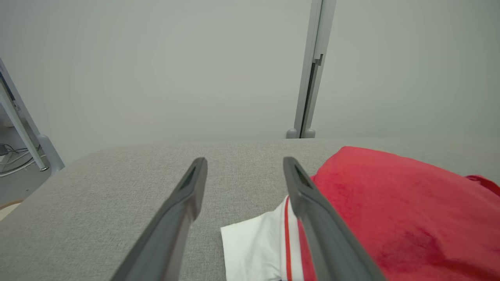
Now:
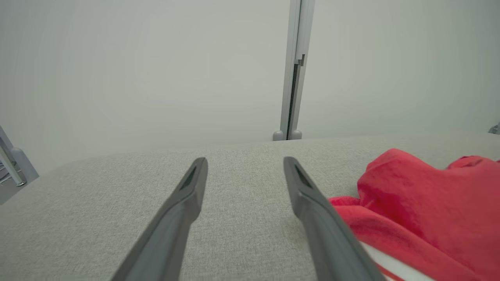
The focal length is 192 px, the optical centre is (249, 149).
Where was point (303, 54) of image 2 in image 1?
[321, 54]
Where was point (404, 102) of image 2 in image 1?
[420, 105]
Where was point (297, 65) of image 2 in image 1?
[314, 64]
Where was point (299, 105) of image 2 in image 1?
[314, 104]
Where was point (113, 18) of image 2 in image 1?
[140, 14]
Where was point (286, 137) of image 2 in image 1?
[300, 135]
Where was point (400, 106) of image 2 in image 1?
[416, 109]
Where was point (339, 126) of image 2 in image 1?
[353, 126]
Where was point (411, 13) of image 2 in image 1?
[432, 16]
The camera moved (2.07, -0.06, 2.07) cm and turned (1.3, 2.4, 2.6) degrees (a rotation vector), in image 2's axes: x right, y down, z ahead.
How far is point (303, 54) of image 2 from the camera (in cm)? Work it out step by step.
Same point in image 1: (321, 54)
Lens distortion: small
With the camera's turn undone = (321, 54) rotated by (-1.3, -2.4, -2.6) degrees = (307, 58)
Shift in x = 307 - 303 = 4 px, too small to triangulate
Depth: about 60.7 cm
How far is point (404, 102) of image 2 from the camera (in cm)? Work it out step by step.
Same point in image 1: (420, 105)
Lens distortion: too large to triangulate
Depth: about 72.5 cm
